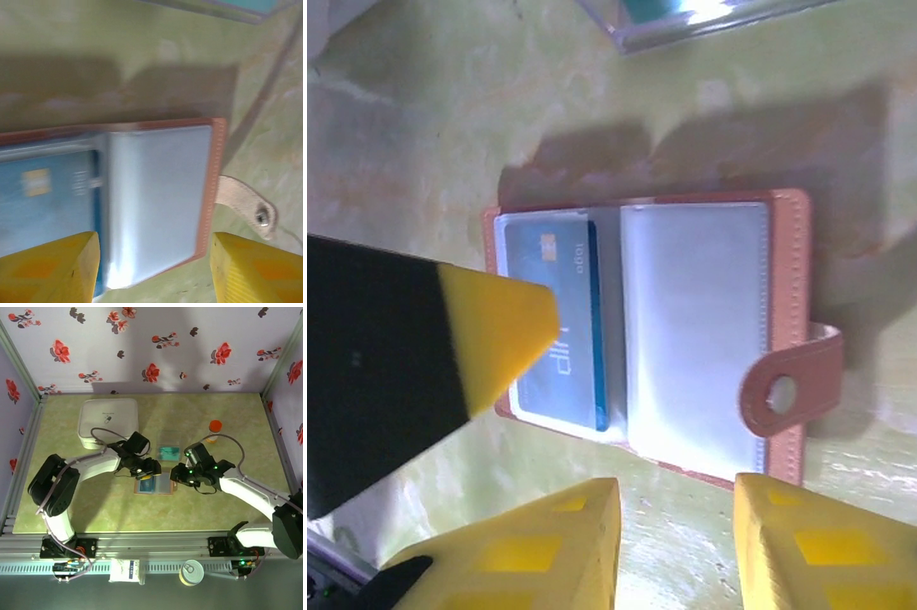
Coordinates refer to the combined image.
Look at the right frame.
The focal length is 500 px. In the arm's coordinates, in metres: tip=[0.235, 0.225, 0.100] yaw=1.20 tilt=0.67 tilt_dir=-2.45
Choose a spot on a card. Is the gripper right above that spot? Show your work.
Card: at (578, 349)
Where the gripper would land: (754, 440)
Offset right in the image ≈ -0.095 m
Offset up in the image ≈ 0.006 m
Image right, in the arm's axes = (cos(yaw), sin(yaw)) = (cos(1.20), sin(1.20)) = (0.362, 0.932)
Image up, in the arm's axes = (-sin(yaw), cos(yaw)) = (-0.932, 0.362)
Move = offset right · image right + offset up · image up = -0.095 · (0.362, 0.932) + 0.006 · (-0.932, 0.362) = (-0.040, -0.086) m
Target = tip + move = (0.235, 0.225) + (-0.040, -0.086) = (0.195, 0.139) m
Distance to move = √((-0.040)² + (-0.086)²) = 0.095 m
Lined up (within 0.02 m)? 0.095 ≥ 0.02, so no
